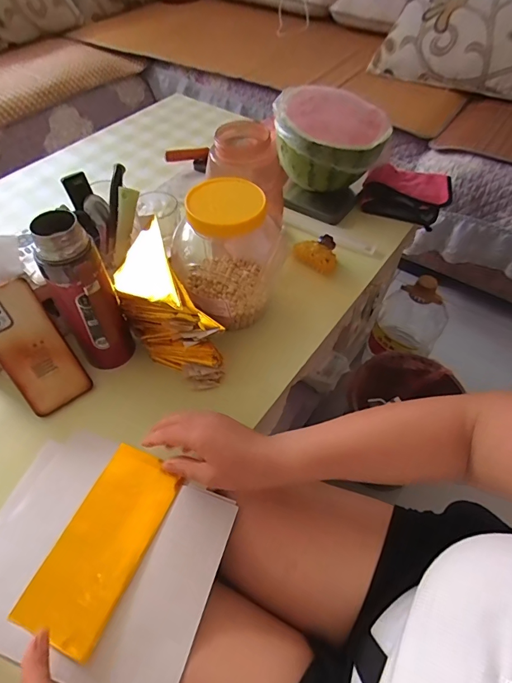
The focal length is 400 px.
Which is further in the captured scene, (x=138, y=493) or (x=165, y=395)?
(x=165, y=395)

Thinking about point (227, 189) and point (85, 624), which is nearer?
point (85, 624)

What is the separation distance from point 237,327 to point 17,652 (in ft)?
1.394

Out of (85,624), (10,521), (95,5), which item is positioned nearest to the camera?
(85,624)

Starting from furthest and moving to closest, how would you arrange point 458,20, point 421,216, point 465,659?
point 458,20 > point 421,216 > point 465,659

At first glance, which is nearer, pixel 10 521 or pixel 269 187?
pixel 10 521

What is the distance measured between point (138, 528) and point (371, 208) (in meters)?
0.665

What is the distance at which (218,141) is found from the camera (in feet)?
1.794

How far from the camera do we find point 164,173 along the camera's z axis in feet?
2.795

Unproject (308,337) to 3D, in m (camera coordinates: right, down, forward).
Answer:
(0.080, -0.006, 0.612)

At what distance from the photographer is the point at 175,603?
0.377 metres

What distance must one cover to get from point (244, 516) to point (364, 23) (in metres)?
1.921

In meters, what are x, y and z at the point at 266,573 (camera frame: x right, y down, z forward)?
(0.011, 0.248, 0.429)

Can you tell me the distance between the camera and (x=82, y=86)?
1.351 meters

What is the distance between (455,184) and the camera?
1.015 metres

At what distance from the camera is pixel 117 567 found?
0.405 meters

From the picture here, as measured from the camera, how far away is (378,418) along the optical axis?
1.311ft

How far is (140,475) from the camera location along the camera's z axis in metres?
0.463

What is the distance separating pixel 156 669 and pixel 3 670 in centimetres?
13.4

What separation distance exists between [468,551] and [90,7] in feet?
7.232

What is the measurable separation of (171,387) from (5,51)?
5.327ft

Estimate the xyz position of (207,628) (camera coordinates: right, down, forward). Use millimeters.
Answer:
(-48, 279, 391)

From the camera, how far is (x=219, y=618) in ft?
1.312
